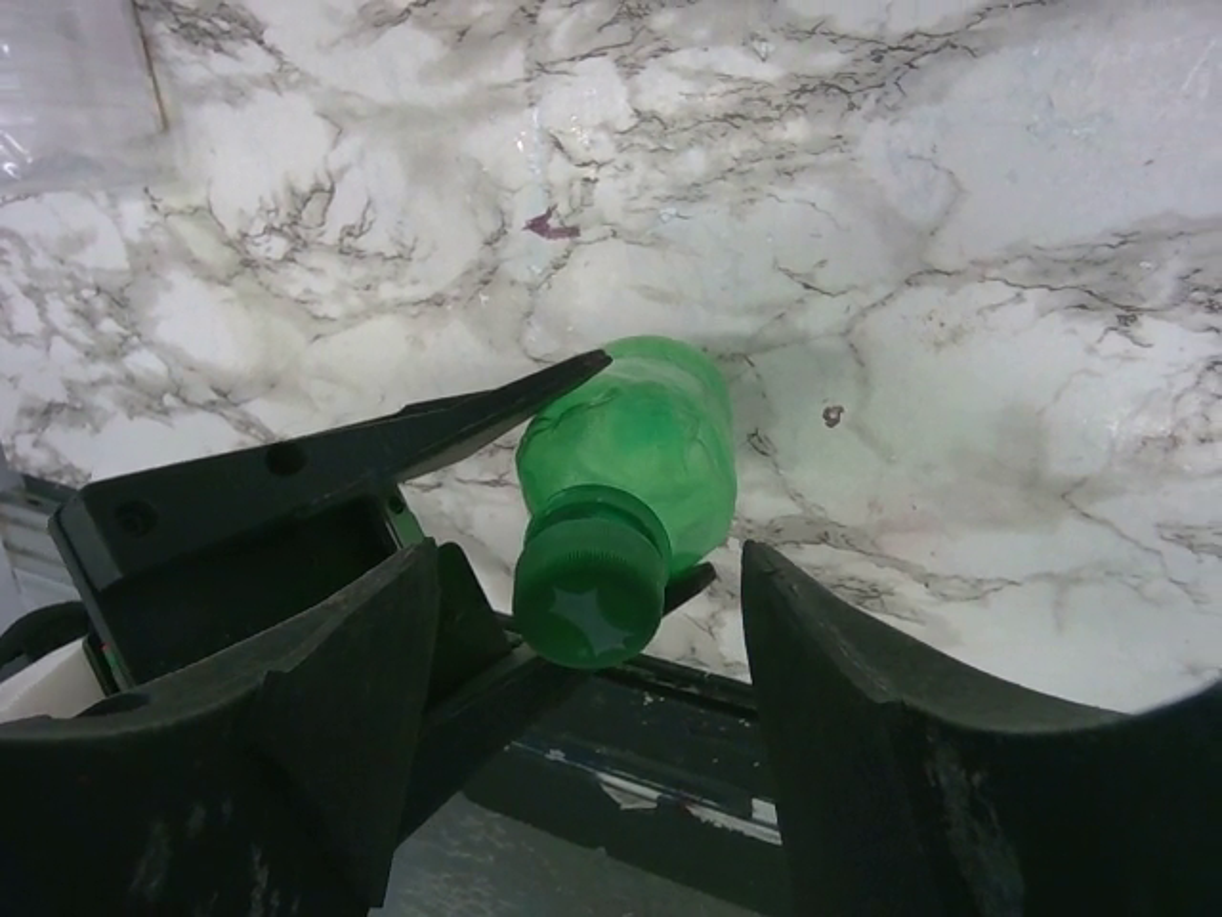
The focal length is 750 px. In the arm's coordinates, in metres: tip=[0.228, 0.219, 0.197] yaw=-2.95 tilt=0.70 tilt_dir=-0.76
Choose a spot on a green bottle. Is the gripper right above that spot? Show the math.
Green bottle: pixel (625, 463)
Spot straight below the gripper: (587, 562)
Error right in the picture ~ -0.008 m, after correcting for the viewing angle (in raw pixels, the point is right of the landing spot)
Error up in the picture ~ 0.009 m
Picture right, in the arm's axes = (cos(yaw), sin(yaw)) = (cos(-2.95), sin(-2.95)) = (-0.982, -0.190)
Picture up, in the arm's axes = (-sin(yaw), cos(yaw)) = (0.190, -0.982)
Move = error right * picture right + error up * picture up = -0.008 * (-0.982, -0.190) + 0.009 * (0.190, -0.982) = (0.010, -0.007) m
Goal = tip + move = (0.228, 0.219) + (0.010, -0.007) = (0.238, 0.212) m
Length of the move = sqrt(0.010**2 + (-0.007)**2) = 0.012 m
Lined up (within 0.02 m)? 0.012 < 0.02, so yes
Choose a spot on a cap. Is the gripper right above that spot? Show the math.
Cap: pixel (592, 574)
Spot straight below the gripper: (587, 562)
Error right in the picture ~ 0.005 m
Error up in the picture ~ 0.002 m
Picture right, in the arm's axes = (cos(yaw), sin(yaw)) = (cos(-2.95), sin(-2.95)) = (-0.982, -0.190)
Picture up, in the arm's axes = (-sin(yaw), cos(yaw)) = (0.190, -0.982)
Move = error right * picture right + error up * picture up = 0.005 * (-0.982, -0.190) + 0.002 * (0.190, -0.982) = (-0.005, -0.003) m
Goal = tip + move = (0.228, 0.219) + (-0.005, -0.003) = (0.223, 0.216) m
Length of the move = sqrt((-0.005)**2 + (-0.003)**2) = 0.006 m
Lined up (within 0.02 m)? 0.006 < 0.02, so yes
